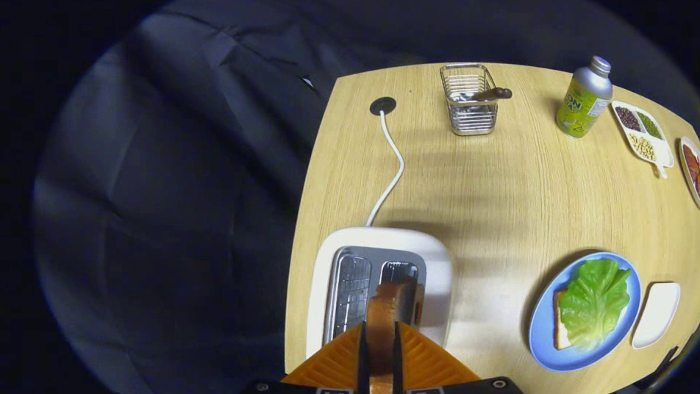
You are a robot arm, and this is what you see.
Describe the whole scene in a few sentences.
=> A gripper with orange fingers holds a brown item over a white toaster on a light wooden table. A wire basket, a green and silver bottle, small dishes of food and a blue plate with bread and lettuce are also on the table. Dark fabric covers the area to the left.
I need to know which of point 513,314 and the grommet at 383,105 is farther from the camera.
=> The grommet at 383,105.
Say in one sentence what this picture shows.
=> A gripper is holding a brown item above a toaster on a wooden table set with food and kitchen items.
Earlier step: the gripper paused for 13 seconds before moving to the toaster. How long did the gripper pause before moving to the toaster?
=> 13 seconds
In this image, which is closer: the spot at 493,190 or the white toaster at 375,271?
=> The white toaster.
Would the blue plate at 543,329 be farther from the viewpoint than point 368,158? Return a boolean.
=> False
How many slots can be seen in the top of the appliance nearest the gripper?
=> Two slots
